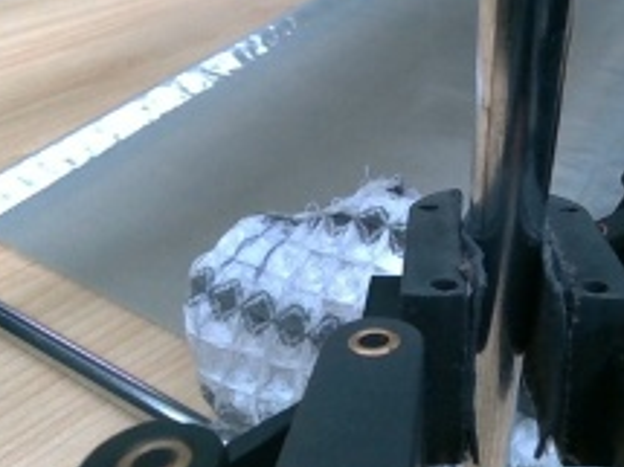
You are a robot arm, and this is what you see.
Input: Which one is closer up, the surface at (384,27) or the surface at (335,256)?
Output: the surface at (335,256)
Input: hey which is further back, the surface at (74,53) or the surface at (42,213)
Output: the surface at (74,53)
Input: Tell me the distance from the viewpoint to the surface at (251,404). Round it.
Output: 0.19 m
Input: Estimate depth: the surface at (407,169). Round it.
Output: 0.31 m
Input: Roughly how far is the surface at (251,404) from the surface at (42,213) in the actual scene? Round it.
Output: 0.17 m
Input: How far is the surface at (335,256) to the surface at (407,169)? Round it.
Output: 0.14 m
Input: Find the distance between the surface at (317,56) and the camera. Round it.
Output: 0.41 m
